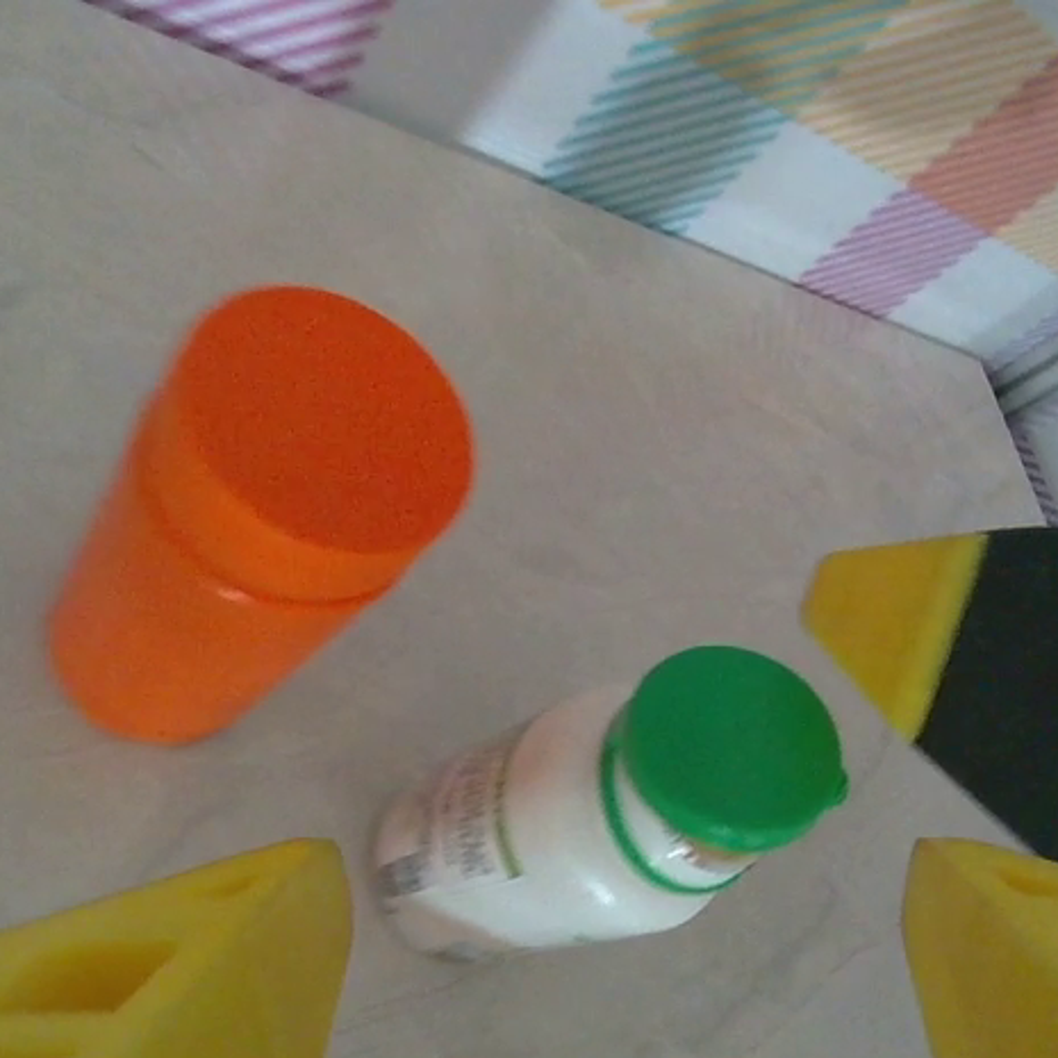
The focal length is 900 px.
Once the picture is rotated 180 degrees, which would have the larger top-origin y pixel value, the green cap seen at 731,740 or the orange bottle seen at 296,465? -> the orange bottle
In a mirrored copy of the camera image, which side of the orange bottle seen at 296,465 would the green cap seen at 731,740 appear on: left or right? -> left
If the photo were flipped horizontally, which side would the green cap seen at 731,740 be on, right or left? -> left
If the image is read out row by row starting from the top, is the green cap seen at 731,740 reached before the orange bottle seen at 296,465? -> no
